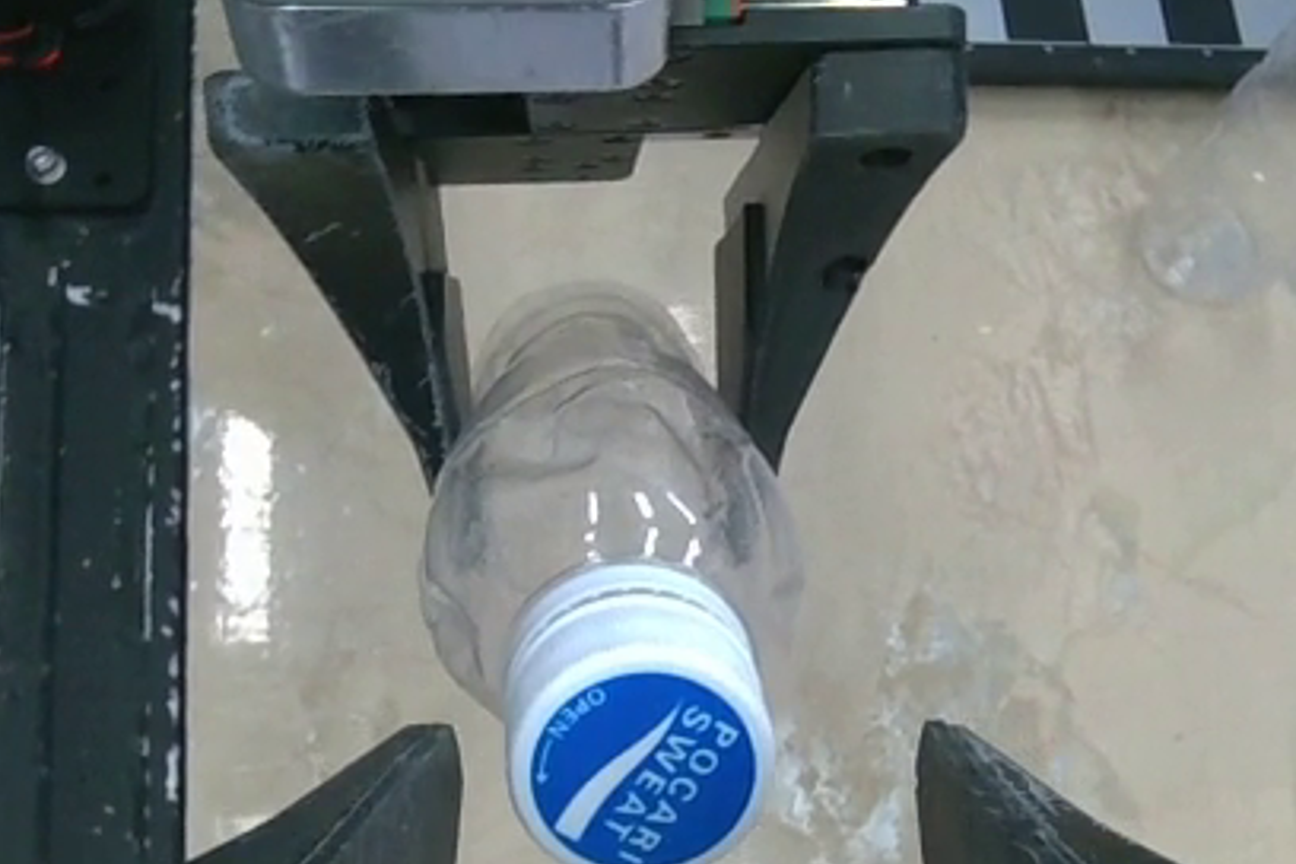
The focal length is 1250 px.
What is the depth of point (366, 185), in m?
0.176
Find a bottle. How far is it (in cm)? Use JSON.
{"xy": [614, 554], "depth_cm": 15.5}
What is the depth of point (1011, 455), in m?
0.489
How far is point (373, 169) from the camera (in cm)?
17.2
